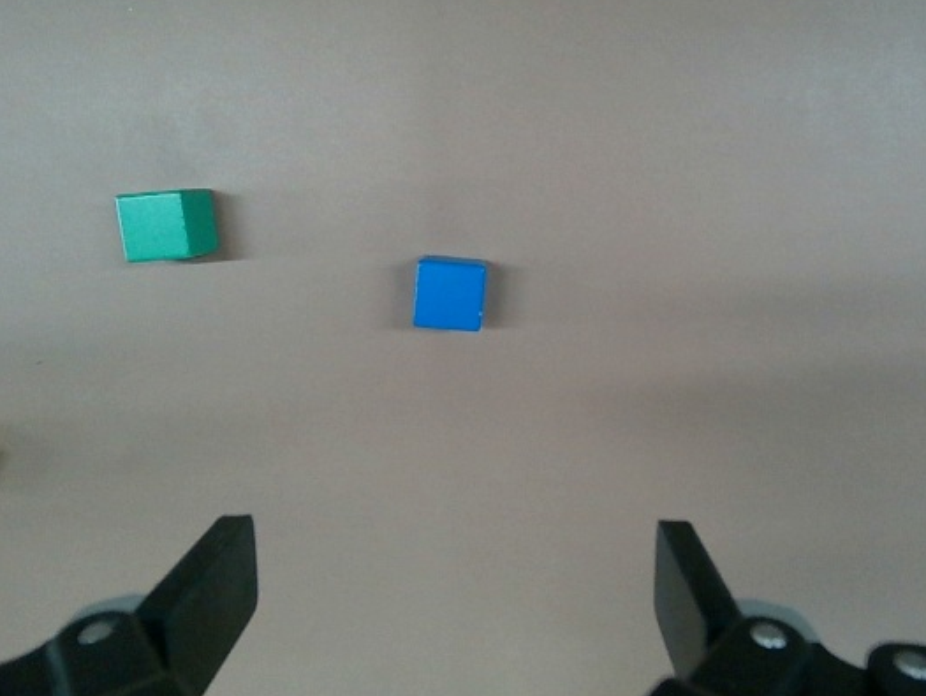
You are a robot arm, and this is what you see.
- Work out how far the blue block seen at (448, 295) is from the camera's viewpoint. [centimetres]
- ~49.8 cm
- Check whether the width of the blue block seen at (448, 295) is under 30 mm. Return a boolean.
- False
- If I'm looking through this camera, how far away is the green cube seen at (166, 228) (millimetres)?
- ~495 mm
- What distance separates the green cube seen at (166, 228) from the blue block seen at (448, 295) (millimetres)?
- ~212 mm
